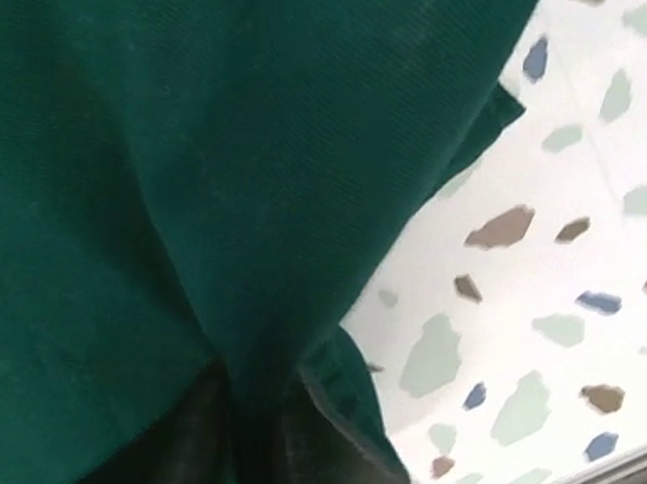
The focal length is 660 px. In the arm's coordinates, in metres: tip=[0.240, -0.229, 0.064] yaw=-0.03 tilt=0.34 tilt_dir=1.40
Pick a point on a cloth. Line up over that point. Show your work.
Cloth: pixel (104, 118)
Going straight down, the gripper lands at: (256, 364)
Error right in the picture ≈ -0.037 m
Error up in the picture ≈ 0.044 m
Picture right, in the arm's axes = (cos(yaw), sin(yaw)) = (cos(-0.03), sin(-0.03)) = (1.000, -0.030)
Picture up, in the arm's axes = (-sin(yaw), cos(yaw)) = (0.030, 1.000)
Move = error right × picture right + error up × picture up = -0.037 × (1.000, -0.030) + 0.044 × (0.030, 1.000) = (-0.036, 0.045) m
New position = tip + move = (0.240, -0.229) + (-0.036, 0.045) = (0.204, -0.184) m
Distance to move = √((-0.036)² + 0.045²) = 0.058 m
Lined up before moving (within 0.02 m)? 0.058 ≥ 0.02, so no
